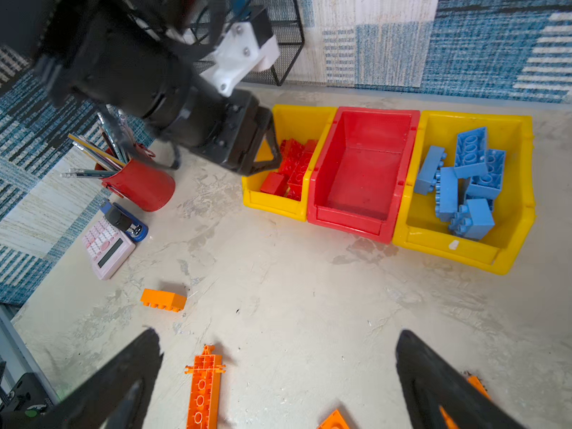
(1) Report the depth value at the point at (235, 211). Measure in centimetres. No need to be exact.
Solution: 46 cm
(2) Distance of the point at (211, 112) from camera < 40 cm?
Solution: Yes
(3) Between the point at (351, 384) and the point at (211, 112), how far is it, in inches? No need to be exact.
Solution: 13 in
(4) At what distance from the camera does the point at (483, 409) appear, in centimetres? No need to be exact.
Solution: 6 cm
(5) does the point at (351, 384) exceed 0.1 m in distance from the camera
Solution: Yes
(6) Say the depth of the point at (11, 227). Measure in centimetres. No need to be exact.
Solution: 50 cm
